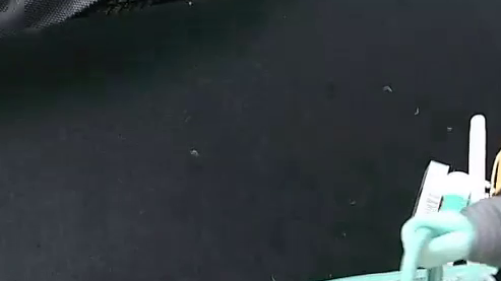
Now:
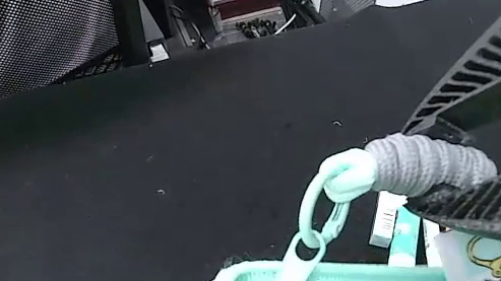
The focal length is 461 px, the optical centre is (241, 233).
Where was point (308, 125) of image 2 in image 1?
[355, 89]
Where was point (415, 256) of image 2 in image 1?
hidden
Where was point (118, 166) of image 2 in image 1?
[150, 123]
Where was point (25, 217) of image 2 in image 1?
[55, 172]
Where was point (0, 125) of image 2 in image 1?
[28, 66]
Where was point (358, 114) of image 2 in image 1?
[411, 79]
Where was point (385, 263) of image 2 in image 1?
hidden
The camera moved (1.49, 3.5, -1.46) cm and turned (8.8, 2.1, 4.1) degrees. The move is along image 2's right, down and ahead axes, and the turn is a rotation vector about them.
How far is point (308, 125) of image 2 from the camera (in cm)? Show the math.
Same point in image 1: (355, 89)
Lens distortion: small
Corrected for the turn = (355, 89) rotated by (-8.8, -2.1, -4.1) degrees = (326, 158)
Shift in y = 158 - 125 = 33 px
Pixels from centre = 158 - 233 = -75 px
Depth = (focal length · move down - pixels from centre · move ahead) / shift = (461 · 3.5 - (-75) · (-1.46)) / 33 = (1613.5 - 109.5) / 33 = 1504 / 33 = 45.6 cm
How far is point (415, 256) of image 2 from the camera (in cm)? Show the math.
Same point in image 1: hidden, so can't triangulate
Depth ≈ 35.6 cm
